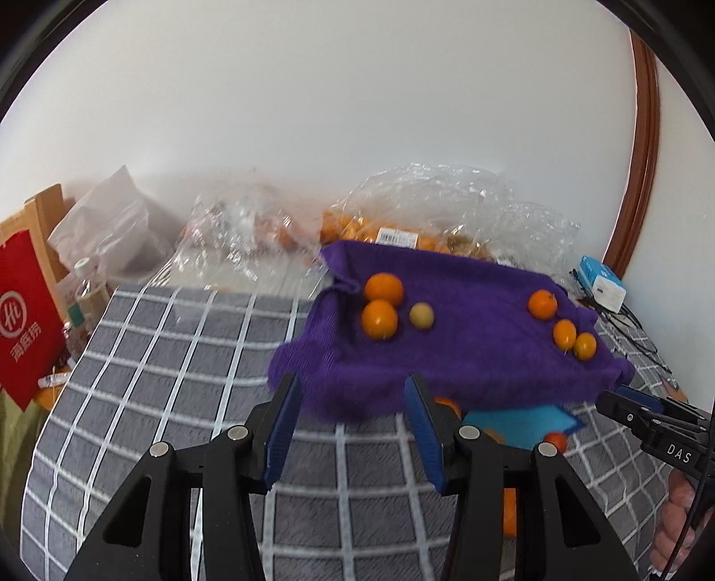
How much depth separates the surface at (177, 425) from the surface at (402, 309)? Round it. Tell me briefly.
Looks like 13 cm.
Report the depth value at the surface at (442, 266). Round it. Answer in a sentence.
Its depth is about 34 cm.
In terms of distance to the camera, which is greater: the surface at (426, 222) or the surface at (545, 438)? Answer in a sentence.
That's the surface at (426, 222).
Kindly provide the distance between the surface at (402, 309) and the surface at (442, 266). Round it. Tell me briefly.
~10 cm
